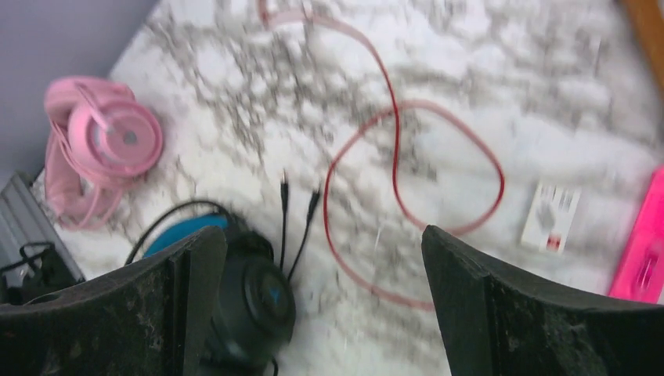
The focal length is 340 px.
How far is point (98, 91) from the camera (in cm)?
41.7
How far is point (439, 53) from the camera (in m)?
0.36
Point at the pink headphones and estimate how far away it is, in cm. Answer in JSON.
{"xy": [104, 146], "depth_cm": 40.1}
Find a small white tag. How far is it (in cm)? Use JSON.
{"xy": [547, 227], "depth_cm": 27.1}
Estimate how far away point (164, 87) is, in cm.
50.6
